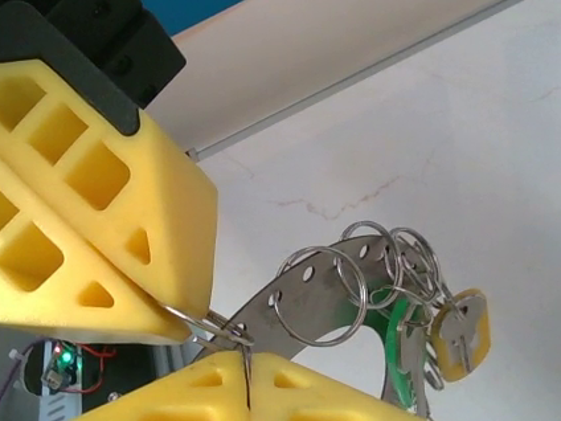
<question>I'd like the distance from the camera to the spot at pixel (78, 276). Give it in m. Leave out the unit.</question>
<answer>0.091</answer>
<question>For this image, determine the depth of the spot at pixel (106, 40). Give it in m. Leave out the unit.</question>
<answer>0.142</answer>
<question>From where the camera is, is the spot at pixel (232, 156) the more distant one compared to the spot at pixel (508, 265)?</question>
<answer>yes</answer>
